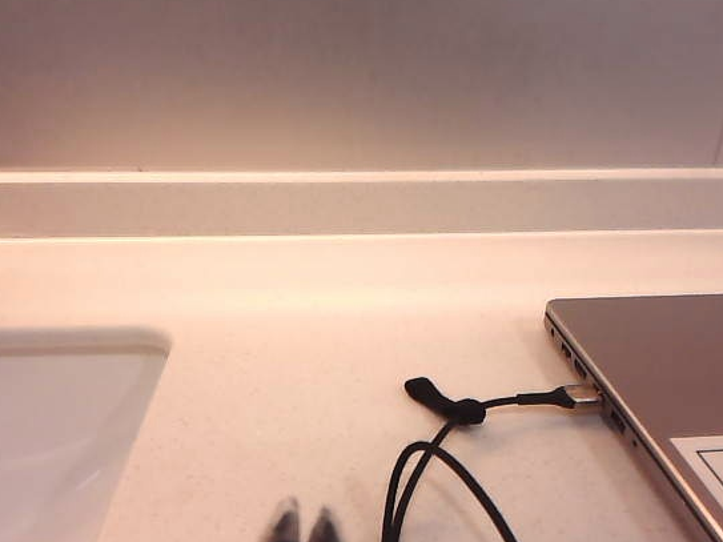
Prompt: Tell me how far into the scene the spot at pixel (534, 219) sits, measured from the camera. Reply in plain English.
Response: I'd estimate 53.0 cm.

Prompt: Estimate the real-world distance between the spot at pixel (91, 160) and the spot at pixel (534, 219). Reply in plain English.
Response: About 37.4 cm apart.

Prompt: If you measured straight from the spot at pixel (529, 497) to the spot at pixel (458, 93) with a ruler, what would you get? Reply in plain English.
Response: About 33.9 cm apart.

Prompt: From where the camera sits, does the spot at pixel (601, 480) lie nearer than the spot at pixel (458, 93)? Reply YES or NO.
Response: YES

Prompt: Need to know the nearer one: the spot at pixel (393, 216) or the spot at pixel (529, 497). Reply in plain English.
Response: The spot at pixel (529, 497) is in front.

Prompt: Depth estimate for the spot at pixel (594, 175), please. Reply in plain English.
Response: It's about 52.4 cm away.

